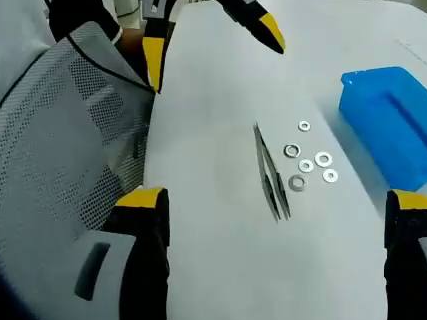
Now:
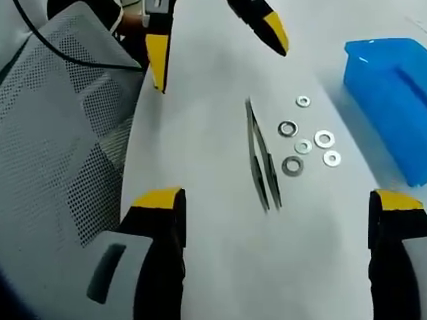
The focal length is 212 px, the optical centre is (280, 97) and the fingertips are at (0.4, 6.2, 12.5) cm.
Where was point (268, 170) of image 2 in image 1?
[277, 187]
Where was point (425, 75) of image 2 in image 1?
[412, 100]
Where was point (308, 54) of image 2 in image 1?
[308, 79]
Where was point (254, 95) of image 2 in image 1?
[260, 120]
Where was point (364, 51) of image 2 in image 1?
[358, 81]
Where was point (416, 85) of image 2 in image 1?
[404, 109]
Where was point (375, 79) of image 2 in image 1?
[367, 105]
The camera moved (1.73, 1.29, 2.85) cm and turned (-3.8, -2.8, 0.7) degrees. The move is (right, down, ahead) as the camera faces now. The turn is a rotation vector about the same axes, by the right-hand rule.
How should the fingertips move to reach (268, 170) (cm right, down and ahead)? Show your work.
In image 1: (277, 187)
Lens distortion: small
Corrected for the turn = (277, 187) rotated by (3.8, 2.8, -0.7) degrees = (288, 171)
Disparity in x = 288 - 268 = 20 px
Pixels from centre = 288 - 280 = 8 px
Depth = (focal length * move right - pixels from centre * move ahead) / disparity = (212 * 1.73 - 8 * 2.85) / 20 = (366.76 - 22.8) / 20 = 343.96 / 20 = 17.2 cm
Right of the camera: about -1.0 cm
Down from the camera: about 6.2 cm
From the fingertips = (right, down, depth) - fingertips = (-1.0, 6.2, 17.2) - (0.4, 6.2, 12.5) = (-1.4, 0.0, 4.7) cm
Between the fingers? no
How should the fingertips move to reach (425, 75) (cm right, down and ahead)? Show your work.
In image 1: (412, 100)
Lens distortion: too large to triangulate
Depth: about 23.1 cm
Right of the camera: about 19.2 cm
Down from the camera: about -3.0 cm
From the fingertips = (right, down, depth) - fingertips = (19.2, -3.0, 23.1) - (0.4, 6.2, 12.5) = (18.8, -9.2, 10.6) cm
Between the fingers? no
